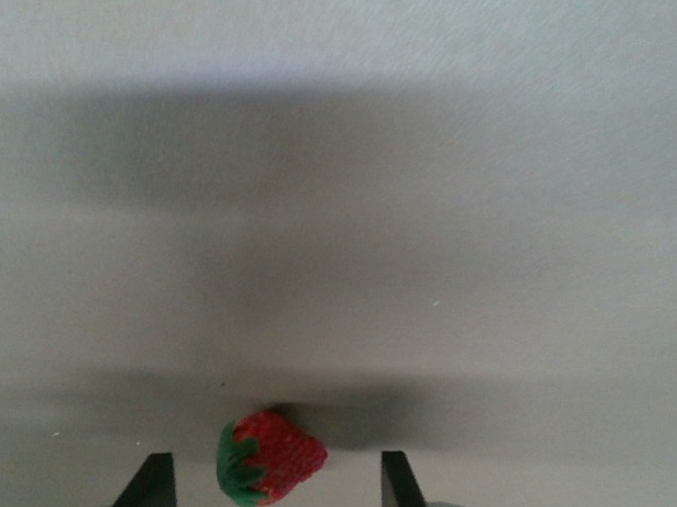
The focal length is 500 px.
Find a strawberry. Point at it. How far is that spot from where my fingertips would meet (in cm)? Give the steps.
Where the fingertips would meet: pixel (278, 473), depth ~ 16.4 cm
Strawberry: pixel (269, 459), depth ~ 15.6 cm
Forward = object depth - fingertip depth = 15.6 - 16.4 = -0.8 cm
Right of the fingertips ~ -0.2 cm
Down from the fingertips ~ -0.7 cm
Distance = sqrt(forward**2 + right**2 + down**2) = sqrt((-0.8)**2 + (-0.2)**2 + (-0.7)**2) = 1.1 cm
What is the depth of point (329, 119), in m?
0.132
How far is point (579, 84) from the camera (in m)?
0.124
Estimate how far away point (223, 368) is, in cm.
16.9
